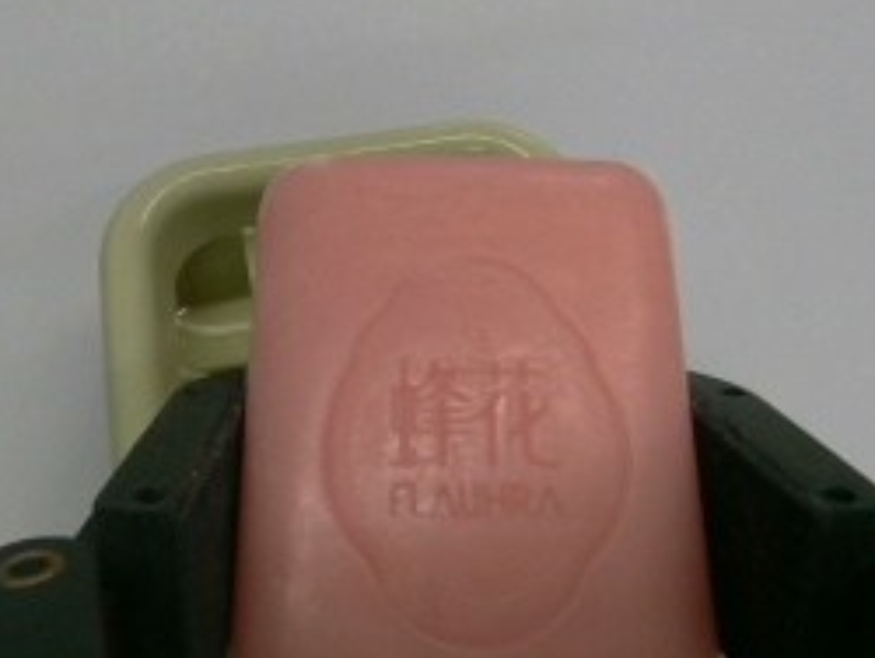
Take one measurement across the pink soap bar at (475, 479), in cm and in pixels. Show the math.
Physical size ≈ 4.7 cm
Endpoints: (243, 479), (694, 479)
Size in the image = 694 − 243 = 451 px
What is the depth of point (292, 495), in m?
0.076
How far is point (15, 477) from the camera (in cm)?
14.1
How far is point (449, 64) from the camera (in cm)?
18.5
